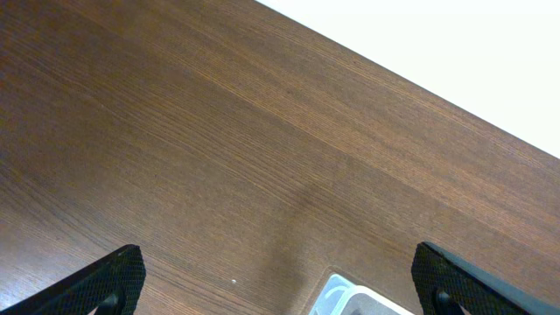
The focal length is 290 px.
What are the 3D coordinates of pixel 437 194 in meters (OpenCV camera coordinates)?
(0.233, 0.054, 0.419)

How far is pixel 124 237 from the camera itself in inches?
14.78

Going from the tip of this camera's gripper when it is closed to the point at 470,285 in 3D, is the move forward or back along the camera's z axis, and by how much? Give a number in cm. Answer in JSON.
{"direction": "back", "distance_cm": 2.7}

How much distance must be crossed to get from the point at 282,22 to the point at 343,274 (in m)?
0.384

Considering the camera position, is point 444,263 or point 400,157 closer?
point 444,263

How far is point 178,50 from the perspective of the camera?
42.0cm

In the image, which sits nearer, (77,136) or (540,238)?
(77,136)

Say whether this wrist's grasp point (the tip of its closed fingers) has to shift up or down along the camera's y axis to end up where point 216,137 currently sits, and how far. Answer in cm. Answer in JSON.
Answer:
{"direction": "up", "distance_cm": 6.3}

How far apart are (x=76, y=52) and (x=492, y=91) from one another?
629 millimetres

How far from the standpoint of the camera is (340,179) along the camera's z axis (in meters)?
0.411

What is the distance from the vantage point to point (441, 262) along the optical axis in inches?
3.14

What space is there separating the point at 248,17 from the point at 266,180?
254 millimetres

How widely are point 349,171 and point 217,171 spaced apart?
189 mm

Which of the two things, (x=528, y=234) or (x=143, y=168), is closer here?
(x=143, y=168)

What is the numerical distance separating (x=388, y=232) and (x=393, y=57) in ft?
0.869

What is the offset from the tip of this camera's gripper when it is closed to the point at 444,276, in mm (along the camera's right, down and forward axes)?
(46, -1, -17)

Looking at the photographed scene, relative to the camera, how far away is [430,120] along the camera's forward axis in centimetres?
43.6

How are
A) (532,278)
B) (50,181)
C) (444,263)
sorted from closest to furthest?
(444,263), (50,181), (532,278)

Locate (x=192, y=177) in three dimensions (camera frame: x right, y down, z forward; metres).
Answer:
(-0.124, 0.026, 0.394)

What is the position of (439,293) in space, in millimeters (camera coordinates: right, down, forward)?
(46, 39, 82)

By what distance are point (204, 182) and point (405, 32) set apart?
14.97 inches

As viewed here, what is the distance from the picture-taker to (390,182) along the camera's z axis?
1.367 feet

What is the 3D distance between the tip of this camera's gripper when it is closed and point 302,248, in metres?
0.312

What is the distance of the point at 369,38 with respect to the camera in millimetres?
437

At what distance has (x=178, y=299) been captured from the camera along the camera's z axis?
1.212 feet

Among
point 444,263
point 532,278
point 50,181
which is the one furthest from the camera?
point 532,278

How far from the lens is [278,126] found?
41.5 centimetres
